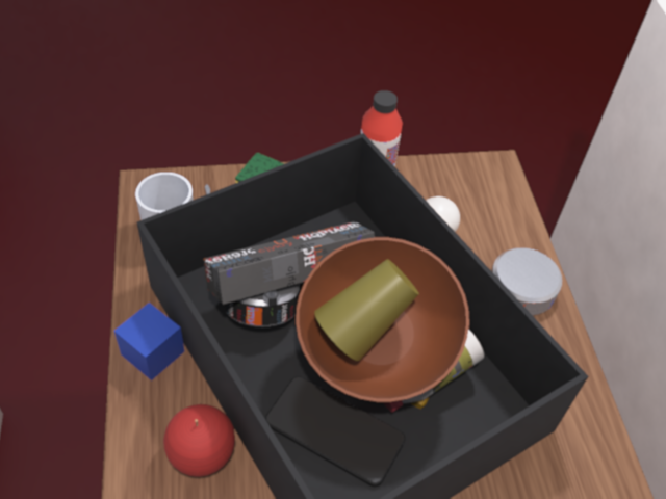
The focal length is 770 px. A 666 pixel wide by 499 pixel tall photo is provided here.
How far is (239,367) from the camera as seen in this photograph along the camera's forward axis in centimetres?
87.4

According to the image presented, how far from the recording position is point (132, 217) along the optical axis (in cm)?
100.9

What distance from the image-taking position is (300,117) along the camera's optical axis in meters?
2.153

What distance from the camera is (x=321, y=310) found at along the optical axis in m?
0.794

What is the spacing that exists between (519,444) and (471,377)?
0.350 ft

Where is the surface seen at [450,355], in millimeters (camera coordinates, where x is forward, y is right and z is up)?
(792, 120, -108)

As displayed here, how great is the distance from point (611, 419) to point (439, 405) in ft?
0.636

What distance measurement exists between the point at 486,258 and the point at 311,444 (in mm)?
349

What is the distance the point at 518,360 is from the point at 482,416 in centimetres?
7.4

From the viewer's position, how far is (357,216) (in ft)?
3.374

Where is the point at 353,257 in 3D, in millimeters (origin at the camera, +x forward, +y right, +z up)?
(836, 22, -8)

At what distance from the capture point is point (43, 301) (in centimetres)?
172.0

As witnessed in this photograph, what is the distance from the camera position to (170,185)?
3.145 ft

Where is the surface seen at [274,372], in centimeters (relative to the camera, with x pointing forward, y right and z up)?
(87.3, -6.6, -13.9)

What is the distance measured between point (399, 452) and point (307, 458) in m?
0.097

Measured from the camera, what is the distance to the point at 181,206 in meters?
0.867

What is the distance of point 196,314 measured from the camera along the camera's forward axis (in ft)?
2.547
